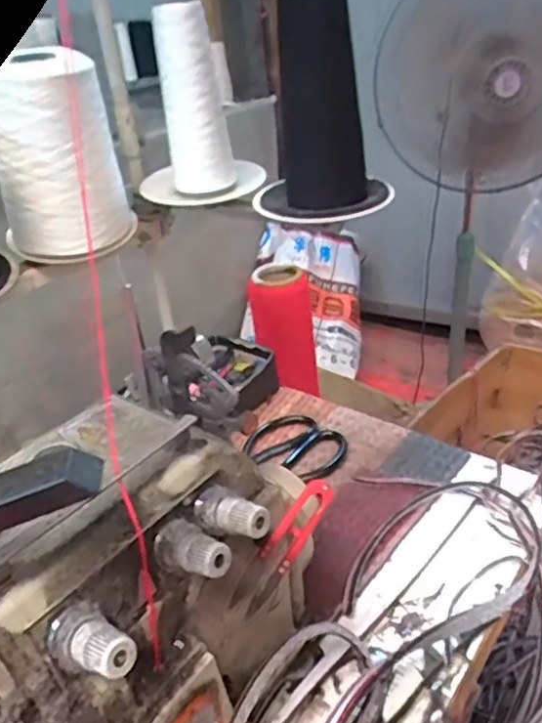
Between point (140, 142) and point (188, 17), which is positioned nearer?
point (188, 17)

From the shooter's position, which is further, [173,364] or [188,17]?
[188,17]

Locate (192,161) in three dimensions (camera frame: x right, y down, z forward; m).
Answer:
(-0.074, -0.188, 0.593)

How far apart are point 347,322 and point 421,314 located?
37.7cm

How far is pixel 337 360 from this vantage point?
198.9 cm

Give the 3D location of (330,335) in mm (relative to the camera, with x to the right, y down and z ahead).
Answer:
(191, -83, 2020)

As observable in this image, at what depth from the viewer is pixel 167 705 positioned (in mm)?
354

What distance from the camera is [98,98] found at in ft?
1.792

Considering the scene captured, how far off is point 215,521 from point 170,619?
2.41 inches

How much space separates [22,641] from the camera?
0.987 feet

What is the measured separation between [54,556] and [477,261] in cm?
160.8

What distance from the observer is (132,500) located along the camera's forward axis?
35.0cm

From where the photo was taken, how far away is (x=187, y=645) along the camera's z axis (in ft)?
1.219

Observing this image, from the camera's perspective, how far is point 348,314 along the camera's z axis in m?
2.078

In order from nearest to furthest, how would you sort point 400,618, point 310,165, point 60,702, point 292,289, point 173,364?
point 60,702, point 173,364, point 400,618, point 310,165, point 292,289

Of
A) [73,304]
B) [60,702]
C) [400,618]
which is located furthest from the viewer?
[73,304]

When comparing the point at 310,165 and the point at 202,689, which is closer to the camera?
the point at 202,689

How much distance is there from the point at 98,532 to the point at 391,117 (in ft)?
3.822

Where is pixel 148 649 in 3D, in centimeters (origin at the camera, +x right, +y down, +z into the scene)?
(-6.7, 15.8, 35.4)

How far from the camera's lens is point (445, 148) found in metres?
1.430

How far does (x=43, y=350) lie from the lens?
148.6 centimetres

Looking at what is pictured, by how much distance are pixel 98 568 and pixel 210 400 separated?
0.153m

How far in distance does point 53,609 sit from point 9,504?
7.7cm
